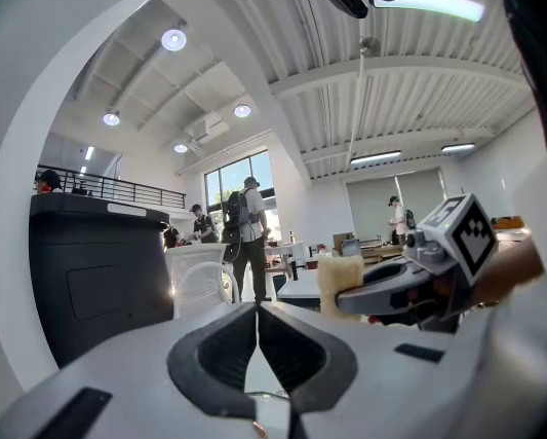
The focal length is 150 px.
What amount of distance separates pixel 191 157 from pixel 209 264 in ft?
25.125

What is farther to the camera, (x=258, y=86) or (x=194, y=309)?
(x=258, y=86)

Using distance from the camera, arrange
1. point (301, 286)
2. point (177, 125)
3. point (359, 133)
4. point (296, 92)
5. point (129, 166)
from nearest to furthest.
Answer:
1. point (301, 286)
2. point (296, 92)
3. point (359, 133)
4. point (129, 166)
5. point (177, 125)

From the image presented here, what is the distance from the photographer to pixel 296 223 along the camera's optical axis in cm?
516.5

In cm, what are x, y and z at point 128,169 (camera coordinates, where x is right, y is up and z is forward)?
(-535.1, 197.4, 416.9)

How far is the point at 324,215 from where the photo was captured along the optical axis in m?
4.934

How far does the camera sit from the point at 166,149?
567.1 centimetres

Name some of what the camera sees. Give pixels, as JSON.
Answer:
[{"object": "tall black cabinet", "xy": [100, 280]}]

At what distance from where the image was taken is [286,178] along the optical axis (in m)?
5.294

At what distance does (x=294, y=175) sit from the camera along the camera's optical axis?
523.1cm

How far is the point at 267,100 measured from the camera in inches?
60.91

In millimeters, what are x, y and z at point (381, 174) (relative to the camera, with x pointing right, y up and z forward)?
(3536, 1466, 4526)

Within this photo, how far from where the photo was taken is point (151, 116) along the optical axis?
13.100ft

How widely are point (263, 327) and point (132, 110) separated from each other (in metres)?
7.150

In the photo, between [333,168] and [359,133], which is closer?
[359,133]

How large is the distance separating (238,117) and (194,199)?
4071mm

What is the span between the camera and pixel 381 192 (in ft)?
14.809

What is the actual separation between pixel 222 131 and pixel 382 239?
6.706 meters
